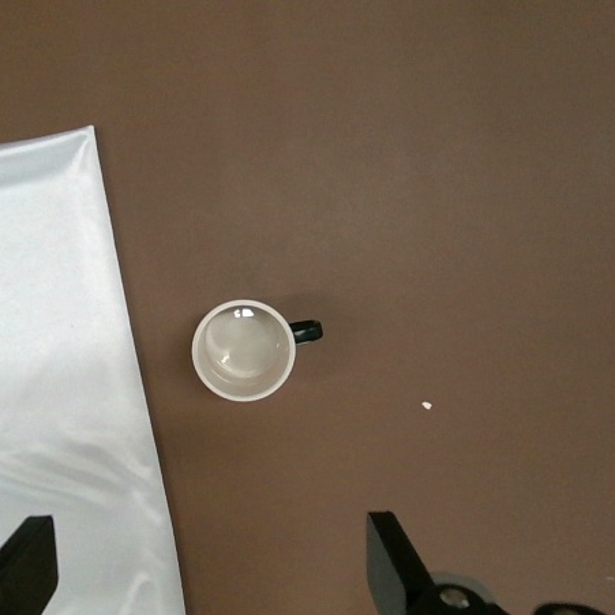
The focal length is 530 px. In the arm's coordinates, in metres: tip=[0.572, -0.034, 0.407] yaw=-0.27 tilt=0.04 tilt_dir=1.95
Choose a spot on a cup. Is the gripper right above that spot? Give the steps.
Cup: at (246, 344)
Spot straight below the gripper: (242, 353)
Offset right in the picture ≈ 0.004 m
Offset up in the picture ≈ 0.009 m
Picture right, in the arm's axes = (cos(yaw), sin(yaw)) = (cos(-0.27), sin(-0.27)) = (0.964, -0.267)
Picture up, in the arm's axes = (-sin(yaw), cos(yaw)) = (0.267, 0.964)
Move = offset right · picture right + offset up · picture up = 0.004 · (0.964, -0.267) + 0.009 · (0.267, 0.964) = (0.006, 0.008) m
Target = tip + move = (0.572, -0.034) + (0.006, 0.008) = (0.578, -0.026) m
Length of the move = √(0.006² + 0.008²) = 0.010 m
Lined up (within 0.02 m)? 0.010 < 0.02, so yes
